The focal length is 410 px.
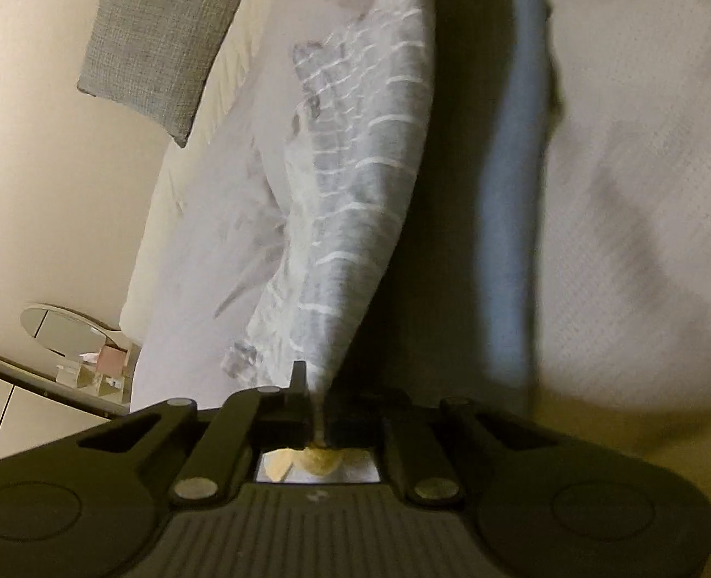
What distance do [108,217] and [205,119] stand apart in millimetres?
569

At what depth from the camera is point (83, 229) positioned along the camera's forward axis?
1.127 metres

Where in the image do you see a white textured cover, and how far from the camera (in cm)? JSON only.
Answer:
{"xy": [655, 195], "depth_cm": 8.0}

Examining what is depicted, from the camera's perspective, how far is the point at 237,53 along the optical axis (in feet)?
2.368

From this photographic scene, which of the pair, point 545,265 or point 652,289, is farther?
point 545,265

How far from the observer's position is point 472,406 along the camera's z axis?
0.298ft

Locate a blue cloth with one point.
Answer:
(512, 195)

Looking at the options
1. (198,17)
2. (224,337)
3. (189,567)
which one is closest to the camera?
(189,567)

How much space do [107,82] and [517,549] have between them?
1.075m

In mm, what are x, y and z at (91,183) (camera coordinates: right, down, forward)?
(-804, -324, 1027)

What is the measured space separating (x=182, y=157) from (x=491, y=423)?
988mm

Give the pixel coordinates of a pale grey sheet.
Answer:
(226, 195)

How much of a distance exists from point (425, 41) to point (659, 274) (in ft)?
0.372

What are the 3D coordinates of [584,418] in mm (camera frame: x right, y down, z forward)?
(60, 33, 89)

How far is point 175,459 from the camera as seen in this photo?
72 millimetres

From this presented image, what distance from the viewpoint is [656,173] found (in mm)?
80

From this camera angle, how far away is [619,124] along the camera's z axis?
9.2 cm

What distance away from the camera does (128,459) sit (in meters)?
0.062

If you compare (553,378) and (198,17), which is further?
(198,17)

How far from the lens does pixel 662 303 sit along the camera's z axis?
3.02 inches
